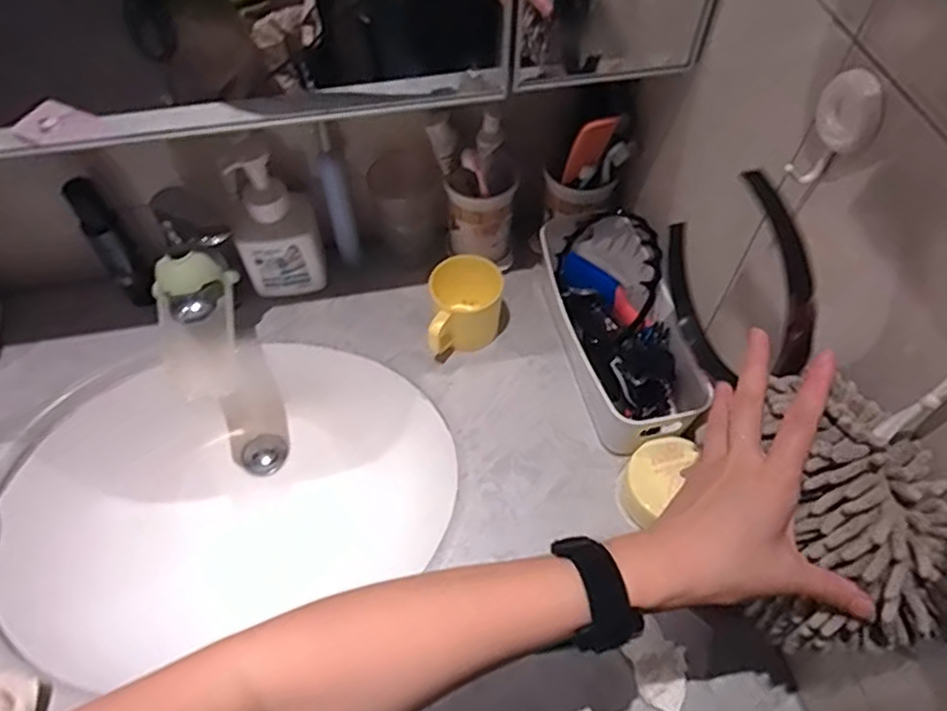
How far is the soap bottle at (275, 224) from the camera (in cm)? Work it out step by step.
Edge pixels: (257, 154), (290, 297)
True size ~ 16.4 cm
Apparent size = sqrt((290 - 257)**2 + (297 - 154)**2) = 147 px
Focal length ~ 650 px
Depth = focal length * true size / apparent size = 650 * 16.4 / 147 = 72.5 cm
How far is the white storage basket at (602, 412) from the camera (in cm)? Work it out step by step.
Edge pixels: (573, 216), (665, 436)
True size ~ 25.1 cm
Apparent size = sqrt((665 - 573)**2 + (436 - 216)**2) = 238 px
Depth = focal length * true size / apparent size = 650 * 25.1 / 238 = 68.6 cm
